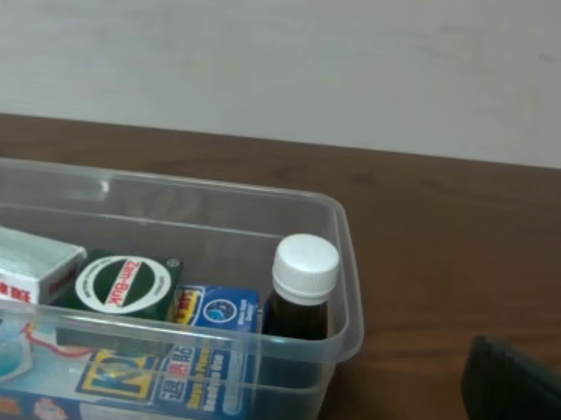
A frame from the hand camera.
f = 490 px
Question: Would a ruler show the white cap seen at (x=307, y=255) as wider than 66 millimeters? Answer yes or no.
Answer: No

Question: What's the camera depth reading for the container seen at (x=137, y=213) in mm?
Answer: 333

Question: What's the depth to the blue carton seen at (x=137, y=396) in mm?
Answer: 243

Question: Determine the distance from the container seen at (x=137, y=213) to the blue carton seen at (x=137, y=396). (in mm)
Answer: 126

